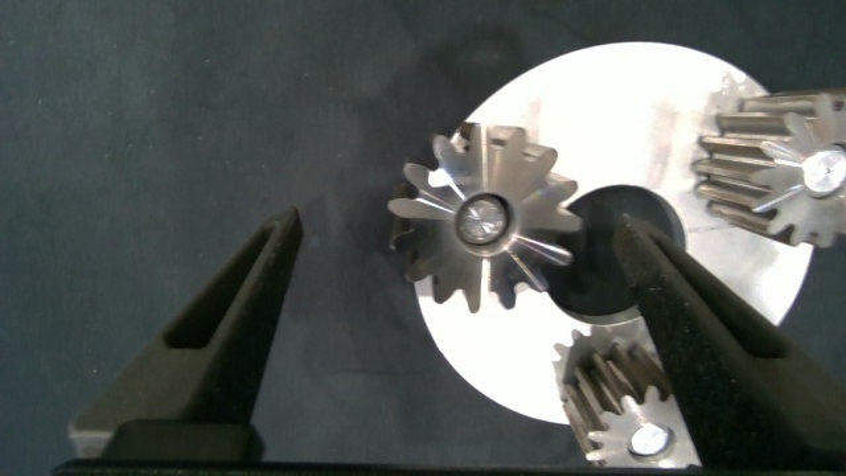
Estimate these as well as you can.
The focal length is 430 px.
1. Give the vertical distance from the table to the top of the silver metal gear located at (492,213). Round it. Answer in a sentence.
The top of the silver metal gear located at (492,213) is 5 centimeters above the table.
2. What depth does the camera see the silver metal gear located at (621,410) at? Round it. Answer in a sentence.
As far as I can tell, the silver metal gear located at (621,410) is 14 centimeters from the camera.
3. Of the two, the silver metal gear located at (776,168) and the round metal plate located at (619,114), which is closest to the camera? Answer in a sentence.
Comparing how far the silver metal gear located at (776,168) and the round metal plate located at (619,114) are from the camera, the nearer is the silver metal gear.
